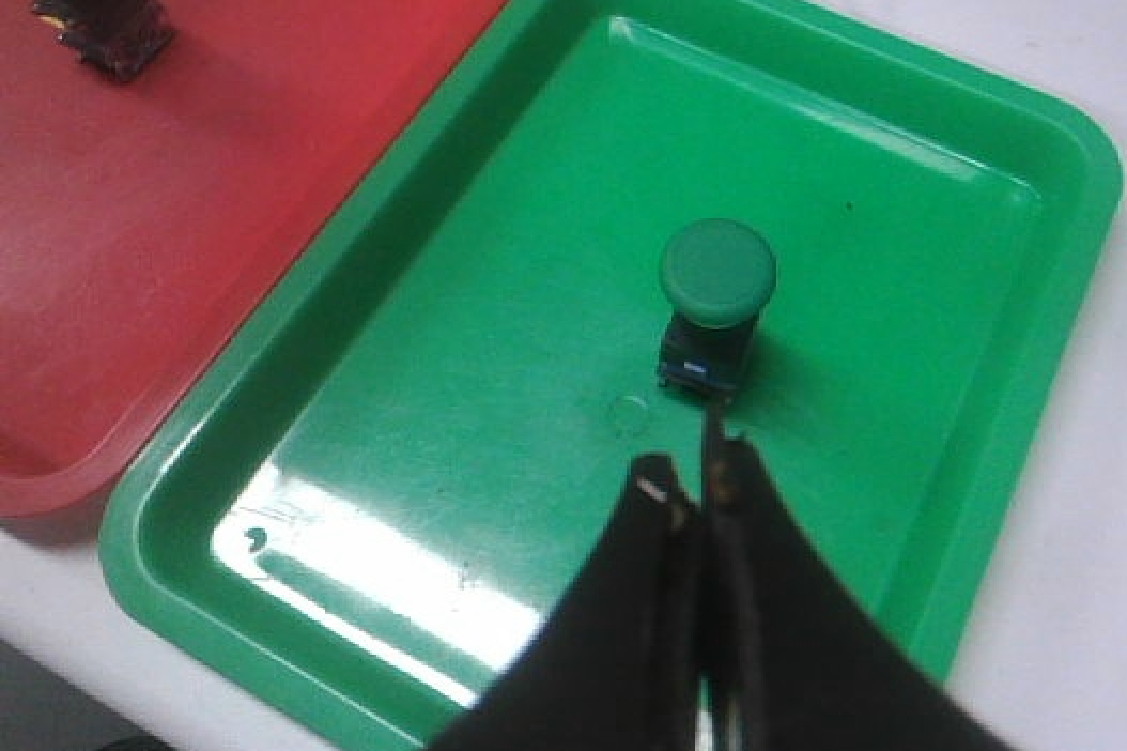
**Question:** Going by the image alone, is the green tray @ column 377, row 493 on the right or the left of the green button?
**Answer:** left

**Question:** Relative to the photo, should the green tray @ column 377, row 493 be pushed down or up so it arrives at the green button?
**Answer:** up

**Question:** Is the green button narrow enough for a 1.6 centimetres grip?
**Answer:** nope

